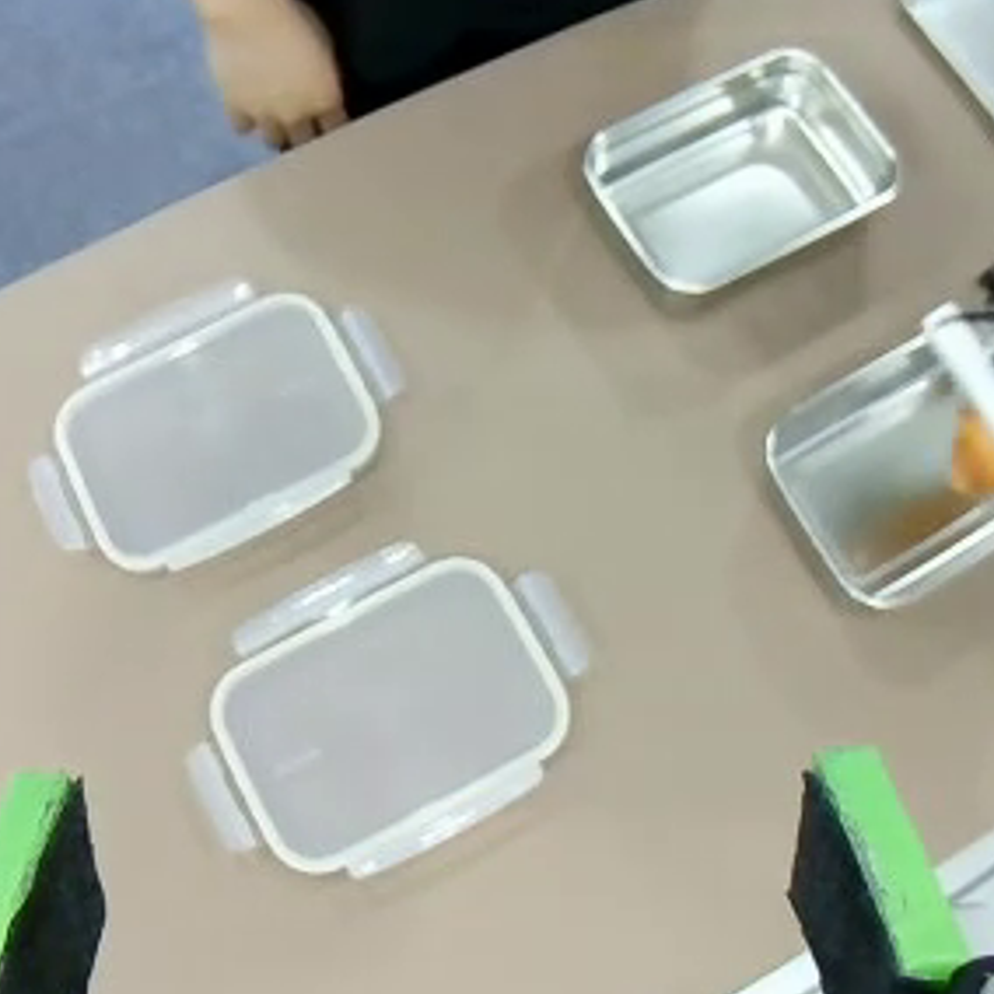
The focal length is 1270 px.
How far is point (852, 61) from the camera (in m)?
0.853
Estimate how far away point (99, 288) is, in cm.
80.7
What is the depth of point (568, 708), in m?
0.706
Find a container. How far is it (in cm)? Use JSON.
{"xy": [390, 705], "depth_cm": 71.3}
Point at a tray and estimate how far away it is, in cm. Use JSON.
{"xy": [754, 162], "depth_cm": 82.8}
